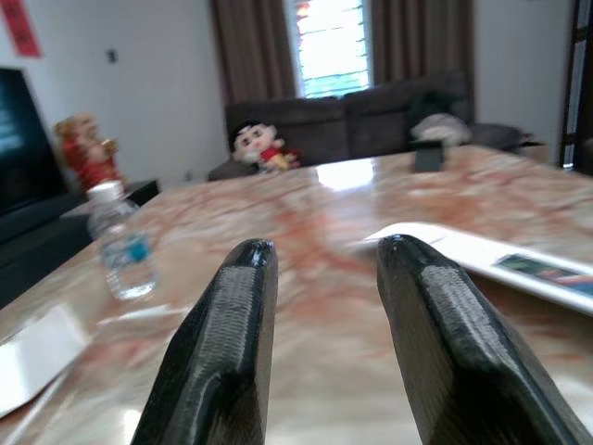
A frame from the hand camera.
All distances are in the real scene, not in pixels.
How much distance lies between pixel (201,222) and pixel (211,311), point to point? approx. 648 mm
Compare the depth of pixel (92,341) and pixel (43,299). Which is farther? pixel (43,299)
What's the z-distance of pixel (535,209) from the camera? approx. 526 mm
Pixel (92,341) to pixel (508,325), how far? approx. 402 mm
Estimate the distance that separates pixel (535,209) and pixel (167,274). approx. 511 mm
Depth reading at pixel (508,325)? approx. 61 mm
